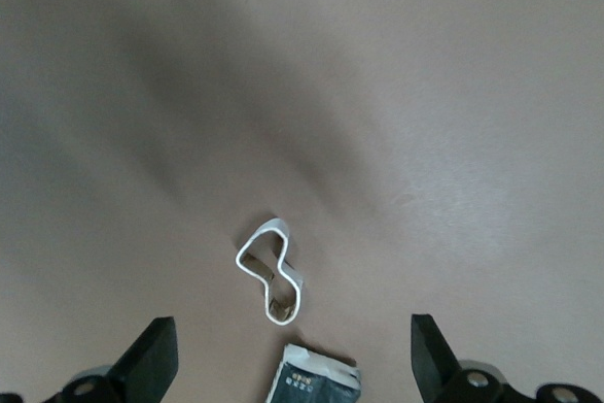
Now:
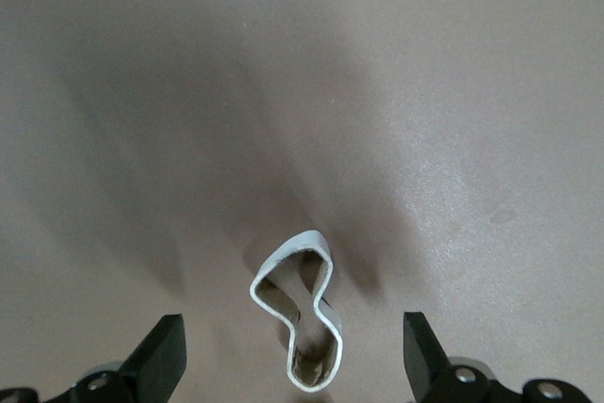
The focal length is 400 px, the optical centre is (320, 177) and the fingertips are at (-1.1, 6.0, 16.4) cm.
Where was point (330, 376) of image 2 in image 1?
[294, 313]
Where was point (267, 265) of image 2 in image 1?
[247, 243]
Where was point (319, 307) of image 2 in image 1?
[282, 268]
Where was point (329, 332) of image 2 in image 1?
[291, 284]
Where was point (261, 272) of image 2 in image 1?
[243, 247]
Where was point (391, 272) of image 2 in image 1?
[334, 241]
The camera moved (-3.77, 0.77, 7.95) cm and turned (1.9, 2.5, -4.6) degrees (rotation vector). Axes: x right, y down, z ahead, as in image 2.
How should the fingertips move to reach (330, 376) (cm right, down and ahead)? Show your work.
In image 1: (294, 313)
Lens distortion: small
With the camera's turn undone = (294, 313) rotated by (-1.9, -2.5, 4.6) degrees = (264, 325)
Shift in x = 264 - 330 = -66 px
Pixels from centre = 264 - 320 = -56 px
Depth = (focal length · move right - pixels from centre · move ahead) / shift = (400 · (-3.77) - (-56) · 7.95) / (-66) = (-1508 - (-445.2)) / (-66) = -1062.8 / (-66) = 16.1 cm
Right of the camera = (x - centre x) · depth / focal length = (330 - 320) · 16.1 / 400 = 0.4 cm
Down from the camera = (y - centre y) · depth / focal length = (376 - 177) · 16.1 / 400 = 8.0 cm
Offset = (right, down, depth) - fingertips = (0.4, 8.0, 16.1) - (-1.1, 6.0, 16.4) = (1.5, 2.0, -0.3) cm
Between the fingers? no
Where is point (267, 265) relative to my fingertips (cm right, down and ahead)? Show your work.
In image 1: (247, 243)
Lens distortion: small
With the camera's turn undone = (247, 243) rotated by (-1.9, -2.5, 4.6) degrees = (223, 250)
Shift in x = 223 - 267 = -44 px
Pixels from centre = 223 - 320 = -97 px
Depth = (focal length · move right - pixels from centre · move ahead) / shift = (400 · (-3.77) - (-97) · 7.95) / (-44) = (-1508 - (-771.15)) / (-44) = -736.85 / (-44) = 16.7 cm
Right of the camera = (x - centre x) · depth / focal length = (267 - 320) · 16.7 / 400 = -2.2 cm
Down from the camera = (y - centre y) · depth / focal length = (265 - 177) · 16.7 / 400 = 3.7 cm
Offset = (right, down, depth) - fingertips = (-2.2, 3.7, 16.7) - (-1.1, 6.0, 16.4) = (-1.1, -2.3, 0.3) cm
Between the fingers? no
